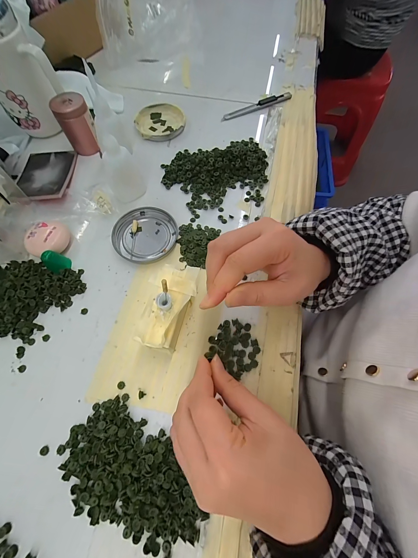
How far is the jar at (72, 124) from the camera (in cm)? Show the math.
Edge pixels: (61, 93), (92, 155)
True span ≈ 9.9 cm
Apparent span = √((92 − 61)² + (155 − 93)²) = 69 px
Focal length ≈ 240 px
Distance from the camera = focal length × true span / apparent span = 240 × 9.9 / 69 = 34.4 cm
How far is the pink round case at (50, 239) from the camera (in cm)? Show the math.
Edge pixels: (24, 238), (71, 238)
True span ≈ 5.6 cm
Apparent span = 71 − 24 = 47 px
Distance from the camera = focal length × true span / apparent span = 240 × 5.6 / 47 = 28.6 cm
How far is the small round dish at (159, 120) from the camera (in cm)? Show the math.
Edge pixels: (134, 121), (185, 121)
True span ≈ 8.4 cm
Apparent span = 185 − 134 = 51 px
Distance from the camera = focal length × true span / apparent span = 240 × 8.4 / 51 = 39.5 cm
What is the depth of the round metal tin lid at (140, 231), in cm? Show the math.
Edge pixels: (111, 234), (178, 234)
True span ≈ 8.5 cm
Apparent span = 178 − 111 = 67 px
Distance from the camera = focal length × true span / apparent span = 240 × 8.5 / 67 = 30.4 cm
